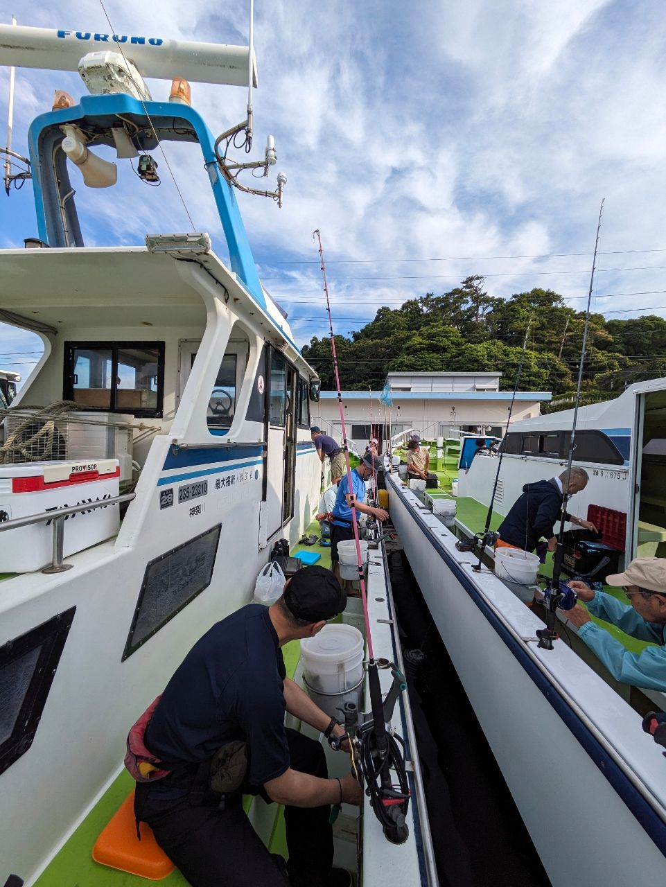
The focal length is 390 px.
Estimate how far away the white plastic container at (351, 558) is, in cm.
362.3
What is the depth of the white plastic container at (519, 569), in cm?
287.7
